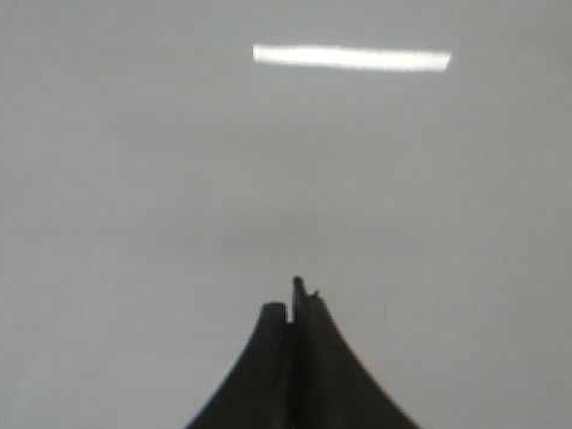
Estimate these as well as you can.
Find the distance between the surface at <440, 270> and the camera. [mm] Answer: ~427 mm
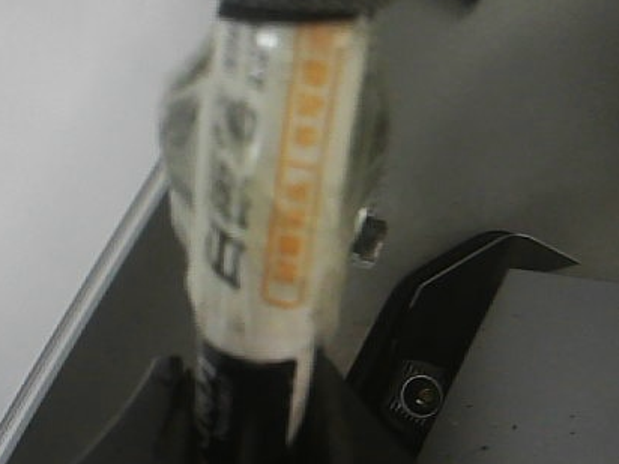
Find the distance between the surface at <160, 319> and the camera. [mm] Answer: ~1045 mm
